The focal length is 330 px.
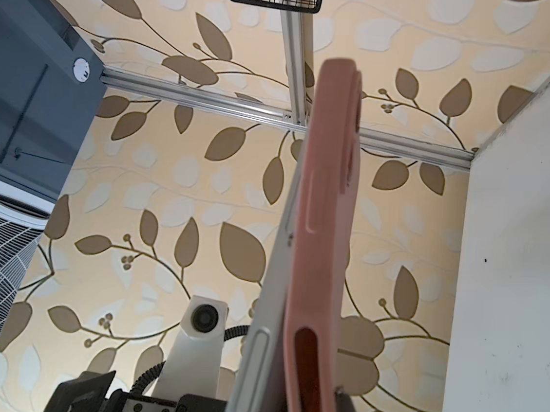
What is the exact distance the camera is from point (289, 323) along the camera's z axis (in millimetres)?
65

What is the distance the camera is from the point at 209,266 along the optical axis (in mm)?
778

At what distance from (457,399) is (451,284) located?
0.813 ft

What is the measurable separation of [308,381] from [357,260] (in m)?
0.705

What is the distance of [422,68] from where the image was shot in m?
0.570

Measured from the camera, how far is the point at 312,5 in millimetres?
336

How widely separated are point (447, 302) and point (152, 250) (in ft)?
2.264

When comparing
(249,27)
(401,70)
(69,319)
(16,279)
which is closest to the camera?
(401,70)

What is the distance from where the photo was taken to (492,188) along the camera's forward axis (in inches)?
22.35

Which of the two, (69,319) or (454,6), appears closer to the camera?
(454,6)

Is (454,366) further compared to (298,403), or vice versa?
(454,366)

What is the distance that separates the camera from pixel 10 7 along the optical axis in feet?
6.859

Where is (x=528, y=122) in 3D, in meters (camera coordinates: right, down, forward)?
(0.415, -0.128, 0.493)

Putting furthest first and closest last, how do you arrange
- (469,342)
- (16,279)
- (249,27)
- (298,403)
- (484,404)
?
(16,279) → (249,27) → (469,342) → (484,404) → (298,403)

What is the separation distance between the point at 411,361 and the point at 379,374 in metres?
0.075

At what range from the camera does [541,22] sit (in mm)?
422

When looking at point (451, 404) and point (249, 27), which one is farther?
point (249, 27)

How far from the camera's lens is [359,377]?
66.5 centimetres

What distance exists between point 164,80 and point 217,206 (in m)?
0.343

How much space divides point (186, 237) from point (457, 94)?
649 millimetres

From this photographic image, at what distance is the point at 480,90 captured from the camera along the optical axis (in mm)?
564

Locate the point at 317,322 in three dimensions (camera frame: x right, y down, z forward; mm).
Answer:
(9, 22, 64)

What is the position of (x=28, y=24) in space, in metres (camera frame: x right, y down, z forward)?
(-1.417, -0.989, 2.199)
